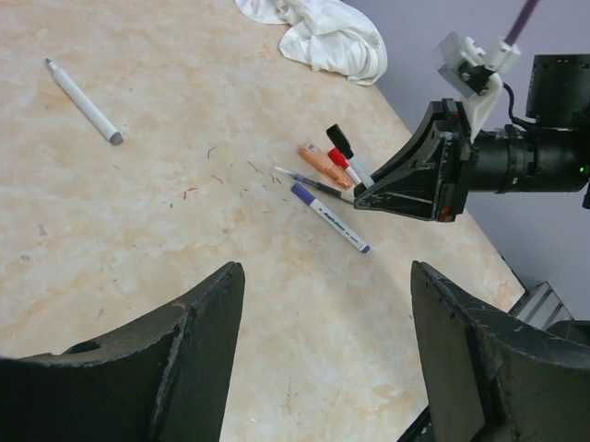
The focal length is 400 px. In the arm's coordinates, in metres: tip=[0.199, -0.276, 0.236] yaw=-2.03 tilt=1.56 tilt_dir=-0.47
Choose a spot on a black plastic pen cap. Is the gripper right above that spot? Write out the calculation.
Black plastic pen cap: pixel (336, 135)
Where the gripper would land: (172, 408)
Error right in the picture ≈ 0.059 m
Error up in the picture ≈ 0.206 m
Picture right, in the arm's axes = (cos(yaw), sin(yaw)) = (cos(-2.03), sin(-2.03)) = (-0.443, -0.896)
Picture up, in the arm's axes = (-sin(yaw), cos(yaw)) = (0.896, -0.443)
Move = error right × picture right + error up × picture up = 0.059 × (-0.443, -0.896) + 0.206 × (0.896, -0.443) = (0.158, -0.144) m
Goal = tip + move = (0.199, -0.276) + (0.158, -0.144) = (0.357, -0.420) m
Length of the move = √(0.158² + (-0.144)²) = 0.214 m
Lined up (within 0.02 m)? 0.214 ≥ 0.02, so no
